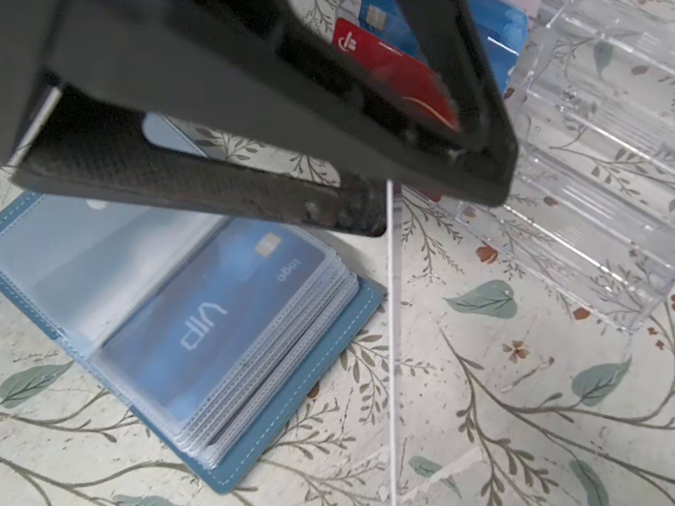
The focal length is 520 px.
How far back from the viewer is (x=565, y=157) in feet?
0.920

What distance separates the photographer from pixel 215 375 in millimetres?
209

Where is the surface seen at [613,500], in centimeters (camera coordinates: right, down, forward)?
(11.2, 9.4, 19.6)

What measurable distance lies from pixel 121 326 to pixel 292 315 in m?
0.070

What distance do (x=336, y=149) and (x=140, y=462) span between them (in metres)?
0.190

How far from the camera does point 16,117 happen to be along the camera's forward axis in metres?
0.074

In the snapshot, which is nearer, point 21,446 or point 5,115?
point 5,115

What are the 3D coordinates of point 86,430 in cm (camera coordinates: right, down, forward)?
(-10.3, 7.0, 23.1)

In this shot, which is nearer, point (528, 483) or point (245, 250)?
point (528, 483)

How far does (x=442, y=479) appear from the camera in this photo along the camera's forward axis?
207mm

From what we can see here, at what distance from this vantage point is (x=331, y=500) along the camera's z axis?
8.15 inches

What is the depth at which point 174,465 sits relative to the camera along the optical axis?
8.67 inches

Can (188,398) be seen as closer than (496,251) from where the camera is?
Yes

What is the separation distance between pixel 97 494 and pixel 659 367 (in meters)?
0.244

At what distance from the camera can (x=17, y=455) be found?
0.749 ft

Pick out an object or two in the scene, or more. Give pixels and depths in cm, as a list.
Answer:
- blue card (206, 327): 22.3 cm

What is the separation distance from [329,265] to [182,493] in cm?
10.4

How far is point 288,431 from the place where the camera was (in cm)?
22.2
